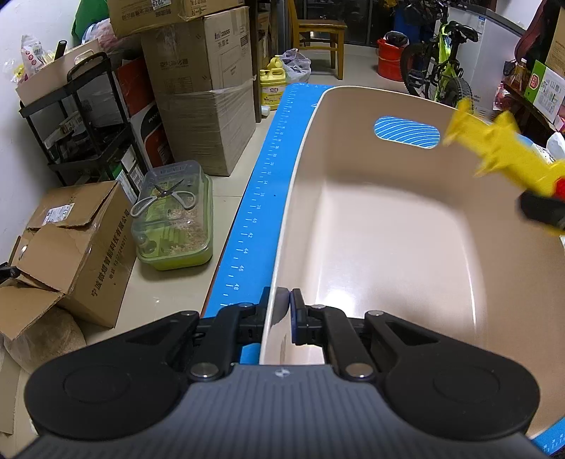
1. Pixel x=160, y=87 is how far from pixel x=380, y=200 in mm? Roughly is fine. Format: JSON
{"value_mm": 807}
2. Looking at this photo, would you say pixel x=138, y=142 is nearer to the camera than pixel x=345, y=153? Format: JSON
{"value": false}
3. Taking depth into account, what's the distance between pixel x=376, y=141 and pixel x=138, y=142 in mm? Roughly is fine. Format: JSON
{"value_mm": 854}
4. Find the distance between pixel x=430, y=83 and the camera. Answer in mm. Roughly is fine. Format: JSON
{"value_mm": 819}
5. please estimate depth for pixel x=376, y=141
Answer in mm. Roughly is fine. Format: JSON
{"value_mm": 265}
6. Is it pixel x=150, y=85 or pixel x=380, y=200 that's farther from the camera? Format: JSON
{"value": "pixel x=150, y=85"}
